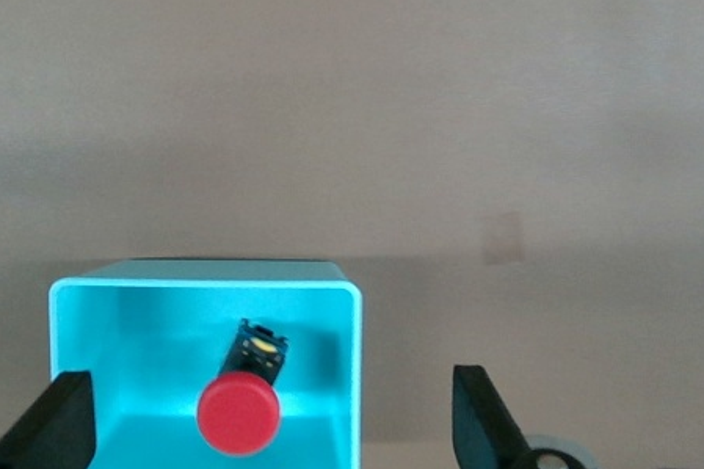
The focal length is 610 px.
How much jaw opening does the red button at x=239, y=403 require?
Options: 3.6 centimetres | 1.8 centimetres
3.6 centimetres
